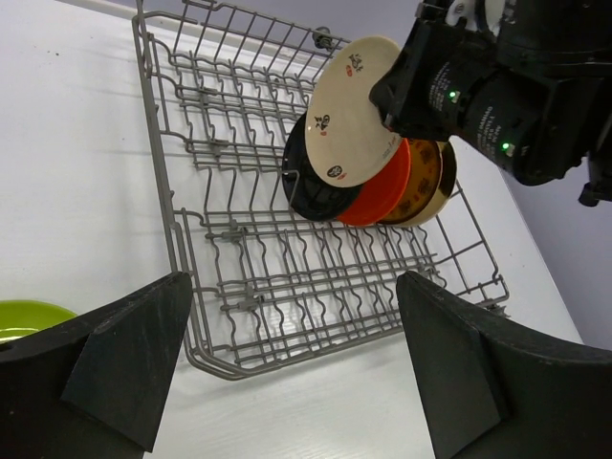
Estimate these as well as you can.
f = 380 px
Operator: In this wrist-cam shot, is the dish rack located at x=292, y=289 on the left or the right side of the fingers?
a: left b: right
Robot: a: left
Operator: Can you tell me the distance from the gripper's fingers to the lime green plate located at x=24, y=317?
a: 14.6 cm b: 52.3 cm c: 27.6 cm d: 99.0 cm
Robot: c: 27.6 cm
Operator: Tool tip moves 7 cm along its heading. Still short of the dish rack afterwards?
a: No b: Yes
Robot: b: Yes
